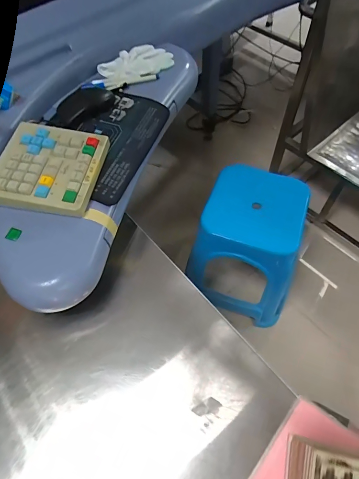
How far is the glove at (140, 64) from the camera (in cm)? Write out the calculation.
Endpoints: (96, 68), (173, 55)
Actual span ≈ 16.4 cm
Span in the image = √((173 - 96)² + (68 - 55)²) = 78 px
Focal length ≈ 310 px
Depth = focal length × actual span / span in the image = 310 × 16.4 / 78 = 65.2 cm
